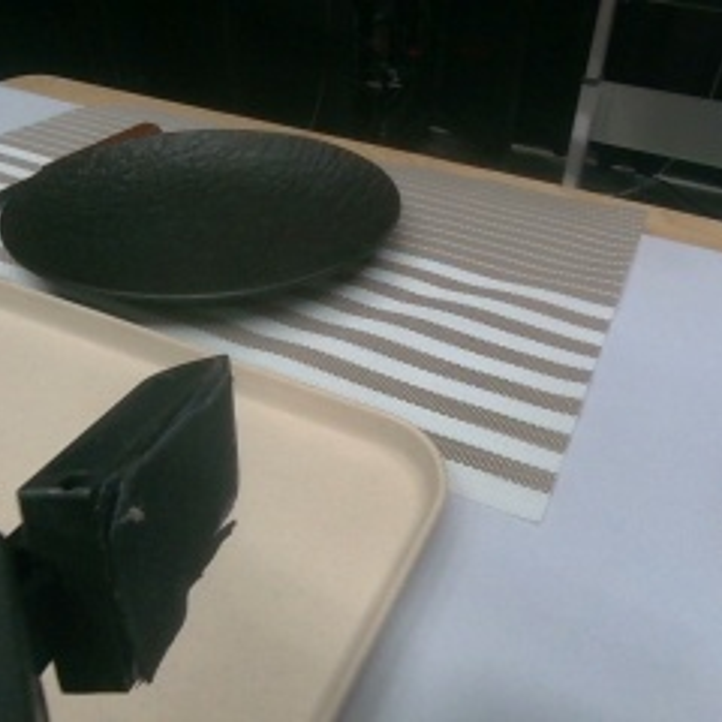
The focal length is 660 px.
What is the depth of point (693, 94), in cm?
171.7
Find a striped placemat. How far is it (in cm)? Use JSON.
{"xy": [455, 338], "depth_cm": 30.8}
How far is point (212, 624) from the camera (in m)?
0.19
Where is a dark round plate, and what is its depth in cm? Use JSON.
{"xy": [203, 215], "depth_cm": 37.3}
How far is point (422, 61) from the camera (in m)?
1.99
